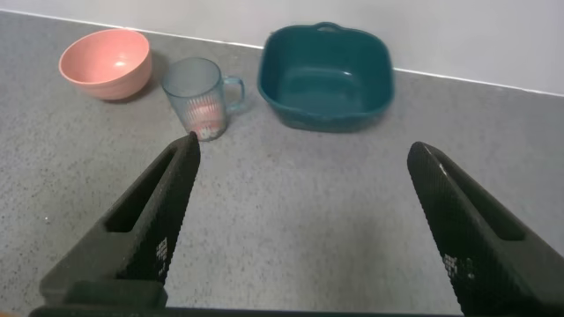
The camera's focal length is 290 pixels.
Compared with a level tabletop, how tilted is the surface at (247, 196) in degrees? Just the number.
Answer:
0
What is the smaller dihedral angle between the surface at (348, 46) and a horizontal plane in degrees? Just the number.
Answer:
77
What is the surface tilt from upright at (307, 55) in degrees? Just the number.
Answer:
16
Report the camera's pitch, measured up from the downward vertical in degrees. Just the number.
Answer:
34
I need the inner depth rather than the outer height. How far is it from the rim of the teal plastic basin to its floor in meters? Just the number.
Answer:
0.081
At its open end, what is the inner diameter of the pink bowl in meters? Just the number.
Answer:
0.137
